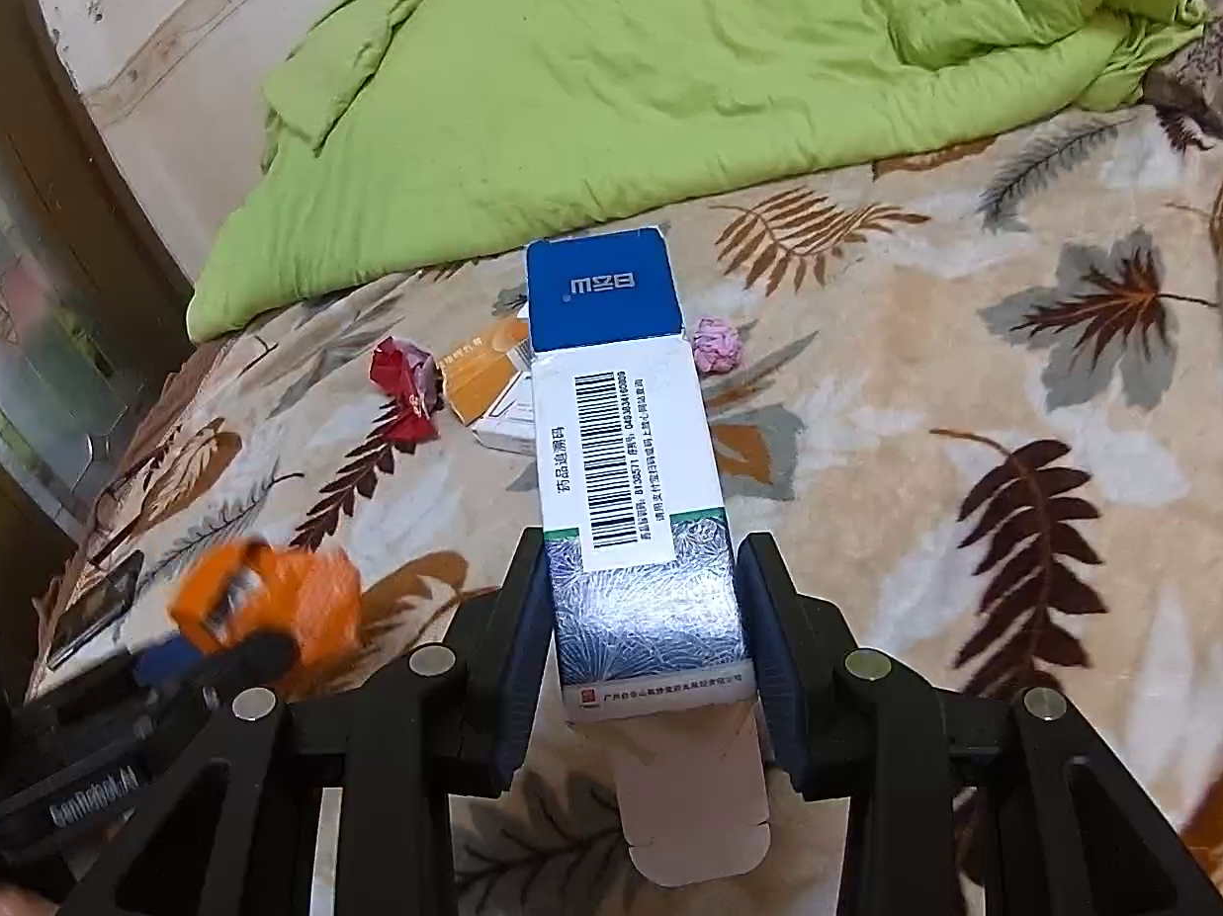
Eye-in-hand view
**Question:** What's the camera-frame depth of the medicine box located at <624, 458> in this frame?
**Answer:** about 11.7 cm

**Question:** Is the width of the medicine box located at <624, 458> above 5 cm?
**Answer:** no

